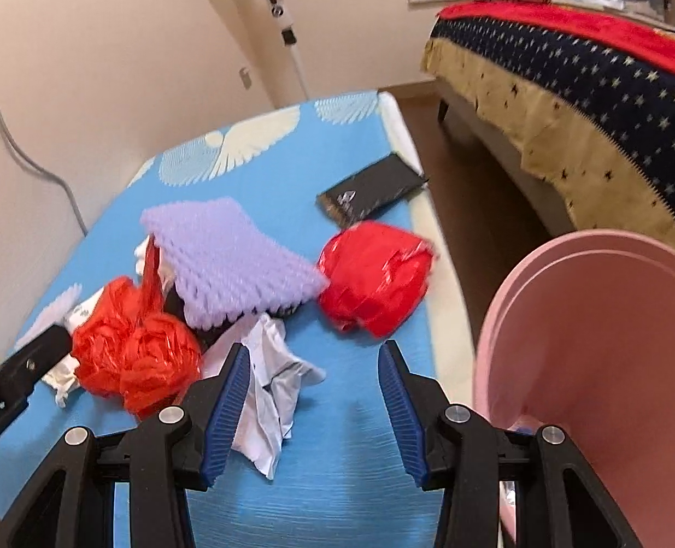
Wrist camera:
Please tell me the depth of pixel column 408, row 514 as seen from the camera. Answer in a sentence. From where the picture was taken, pixel column 408, row 514 is about 10.5 centimeters away.
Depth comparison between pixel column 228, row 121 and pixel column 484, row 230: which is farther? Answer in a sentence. As for pixel column 228, row 121 and pixel column 484, row 230, the farther away is pixel column 228, row 121.
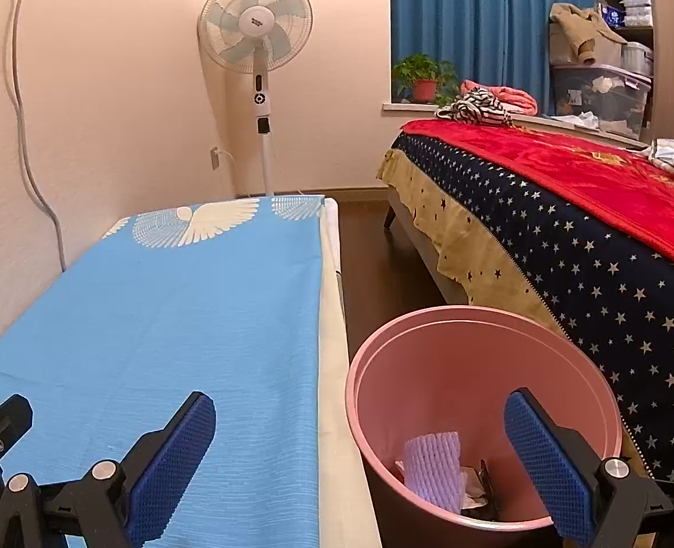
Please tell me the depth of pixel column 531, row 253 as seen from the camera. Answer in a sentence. From where the picture was taken, pixel column 531, row 253 is about 38.7 centimeters away.
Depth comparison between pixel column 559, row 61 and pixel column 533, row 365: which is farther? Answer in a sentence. As for pixel column 559, row 61 and pixel column 533, row 365, the farther away is pixel column 559, row 61.
